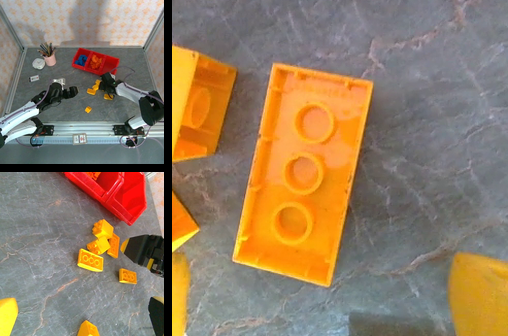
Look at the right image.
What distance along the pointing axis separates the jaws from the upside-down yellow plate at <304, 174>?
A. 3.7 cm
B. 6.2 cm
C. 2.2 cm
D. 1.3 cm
A.
